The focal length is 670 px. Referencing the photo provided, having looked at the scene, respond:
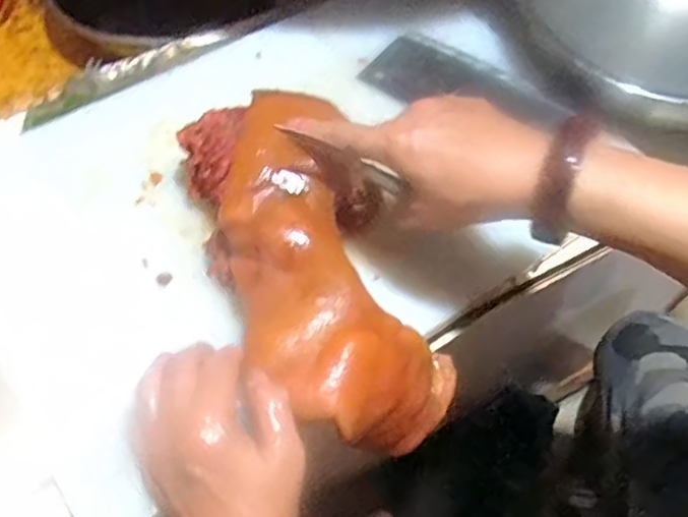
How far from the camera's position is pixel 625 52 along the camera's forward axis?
0.651 m

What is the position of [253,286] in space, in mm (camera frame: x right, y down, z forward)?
(-57, 18, 425)

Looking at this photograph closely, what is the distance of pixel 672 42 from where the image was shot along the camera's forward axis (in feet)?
2.120

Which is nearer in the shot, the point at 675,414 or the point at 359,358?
the point at 359,358

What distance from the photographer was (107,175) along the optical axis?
0.545m

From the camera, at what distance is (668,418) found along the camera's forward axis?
23.23 inches

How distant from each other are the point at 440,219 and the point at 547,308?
84.1cm

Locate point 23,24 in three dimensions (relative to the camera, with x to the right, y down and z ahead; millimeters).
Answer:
(-378, -275, 789)

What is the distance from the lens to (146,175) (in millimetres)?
531

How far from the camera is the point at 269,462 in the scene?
0.354m

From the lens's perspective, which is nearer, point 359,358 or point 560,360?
point 359,358

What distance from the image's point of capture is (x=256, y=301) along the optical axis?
16.48 inches

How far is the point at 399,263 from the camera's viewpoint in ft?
1.647

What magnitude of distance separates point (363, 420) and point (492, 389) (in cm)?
61.6

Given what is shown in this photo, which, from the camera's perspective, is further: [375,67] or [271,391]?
[375,67]

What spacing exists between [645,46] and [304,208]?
16.61 inches

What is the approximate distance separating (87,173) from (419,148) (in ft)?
0.998

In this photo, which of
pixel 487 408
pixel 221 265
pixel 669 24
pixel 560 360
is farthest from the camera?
pixel 560 360

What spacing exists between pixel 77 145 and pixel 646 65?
535 mm

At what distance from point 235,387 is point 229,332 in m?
0.093

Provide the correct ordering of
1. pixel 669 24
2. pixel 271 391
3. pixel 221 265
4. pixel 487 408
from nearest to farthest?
pixel 271 391, pixel 221 265, pixel 669 24, pixel 487 408

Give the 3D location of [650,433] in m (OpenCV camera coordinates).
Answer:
(0.275, 0.156, 0.600)

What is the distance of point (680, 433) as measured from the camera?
1.905ft
